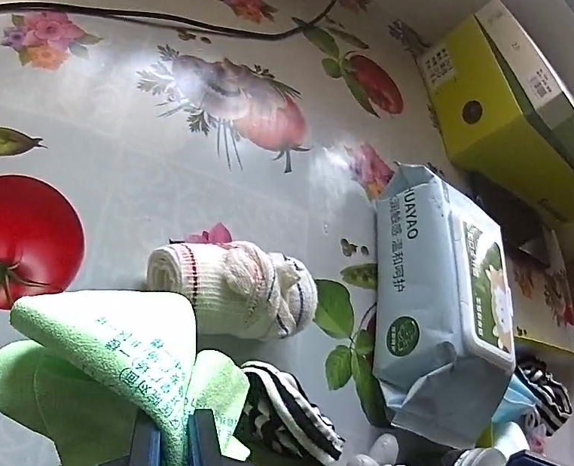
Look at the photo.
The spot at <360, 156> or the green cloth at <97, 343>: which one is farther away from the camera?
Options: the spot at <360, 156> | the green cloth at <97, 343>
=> the spot at <360, 156>
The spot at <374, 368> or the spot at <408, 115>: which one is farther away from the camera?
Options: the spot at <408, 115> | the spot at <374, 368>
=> the spot at <408, 115>
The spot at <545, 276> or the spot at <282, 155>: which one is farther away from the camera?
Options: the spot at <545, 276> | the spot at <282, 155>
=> the spot at <545, 276>
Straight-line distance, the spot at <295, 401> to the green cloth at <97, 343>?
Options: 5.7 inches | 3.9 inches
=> 3.9 inches
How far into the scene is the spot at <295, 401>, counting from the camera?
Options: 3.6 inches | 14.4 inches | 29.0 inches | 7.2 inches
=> 7.2 inches
